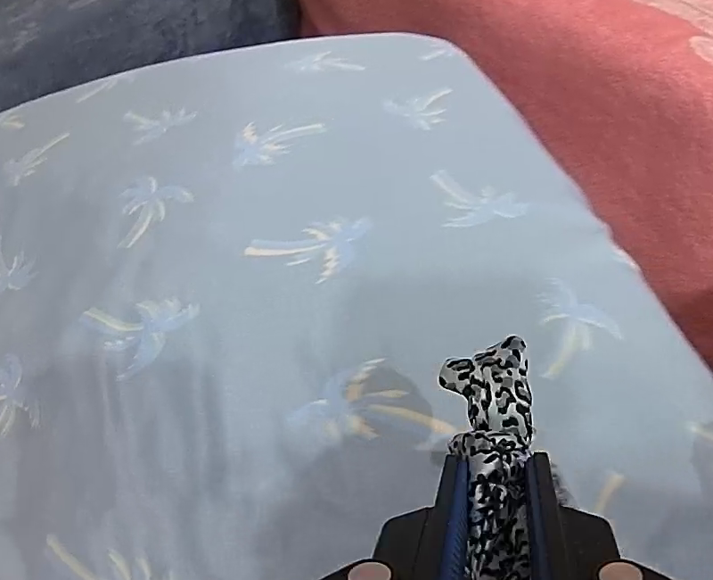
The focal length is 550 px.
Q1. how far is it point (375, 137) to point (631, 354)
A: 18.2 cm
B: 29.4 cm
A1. A

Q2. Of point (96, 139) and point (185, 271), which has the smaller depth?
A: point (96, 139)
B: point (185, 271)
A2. B

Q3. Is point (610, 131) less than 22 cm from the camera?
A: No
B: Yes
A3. A

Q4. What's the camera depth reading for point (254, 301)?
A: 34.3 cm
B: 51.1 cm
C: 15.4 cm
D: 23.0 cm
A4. D

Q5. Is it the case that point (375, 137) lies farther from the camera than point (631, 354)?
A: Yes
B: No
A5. A

